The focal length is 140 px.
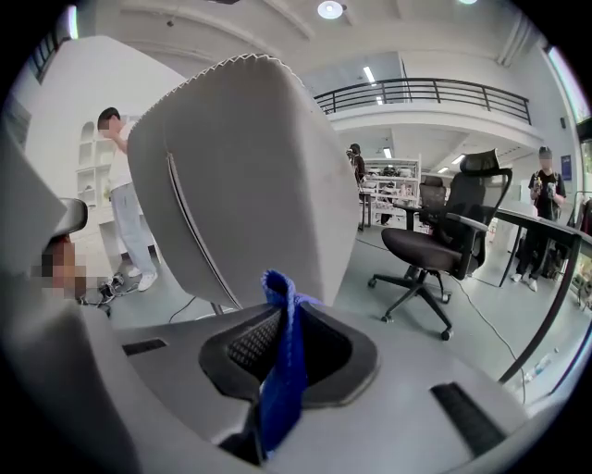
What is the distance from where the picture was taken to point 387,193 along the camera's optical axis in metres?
3.008

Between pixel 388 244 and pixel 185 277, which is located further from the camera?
pixel 388 244

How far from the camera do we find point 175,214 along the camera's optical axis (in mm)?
161

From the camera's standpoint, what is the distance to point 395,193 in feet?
9.529

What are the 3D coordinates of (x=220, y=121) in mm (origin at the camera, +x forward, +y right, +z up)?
(98, -69, 104)

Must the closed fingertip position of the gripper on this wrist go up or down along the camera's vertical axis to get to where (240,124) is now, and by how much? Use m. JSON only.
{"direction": "up", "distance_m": 0.150}

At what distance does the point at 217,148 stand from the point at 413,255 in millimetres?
789

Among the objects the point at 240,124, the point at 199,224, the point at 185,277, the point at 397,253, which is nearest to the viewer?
the point at 240,124

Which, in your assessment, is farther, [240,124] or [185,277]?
[185,277]

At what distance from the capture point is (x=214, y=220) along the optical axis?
15.7cm

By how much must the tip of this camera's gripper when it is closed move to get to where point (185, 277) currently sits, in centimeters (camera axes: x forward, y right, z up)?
(15.7, -24.6, -4.3)

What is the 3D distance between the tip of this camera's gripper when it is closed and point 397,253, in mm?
789

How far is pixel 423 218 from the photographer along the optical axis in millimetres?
1821

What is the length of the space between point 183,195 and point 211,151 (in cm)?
7.3

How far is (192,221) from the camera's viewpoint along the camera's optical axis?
163 mm

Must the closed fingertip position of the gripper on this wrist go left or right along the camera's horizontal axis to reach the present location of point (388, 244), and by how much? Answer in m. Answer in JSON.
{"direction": "right", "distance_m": 0.576}

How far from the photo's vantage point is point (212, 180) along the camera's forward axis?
0.426 feet

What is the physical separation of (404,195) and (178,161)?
3854 millimetres

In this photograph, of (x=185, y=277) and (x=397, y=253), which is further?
(x=397, y=253)

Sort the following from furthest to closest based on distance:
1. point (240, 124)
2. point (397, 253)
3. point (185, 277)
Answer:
point (397, 253)
point (185, 277)
point (240, 124)

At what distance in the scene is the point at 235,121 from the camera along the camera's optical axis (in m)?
0.097

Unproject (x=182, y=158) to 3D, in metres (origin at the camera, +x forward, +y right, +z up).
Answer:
(0.119, -0.127, 0.086)

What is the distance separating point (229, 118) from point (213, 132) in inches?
0.87

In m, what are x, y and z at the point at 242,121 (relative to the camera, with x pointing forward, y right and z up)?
(0.097, -0.046, 0.099)

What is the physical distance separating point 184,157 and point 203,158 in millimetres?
28

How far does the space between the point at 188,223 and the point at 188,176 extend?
0.067m

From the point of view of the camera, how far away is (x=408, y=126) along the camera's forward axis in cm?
215.9
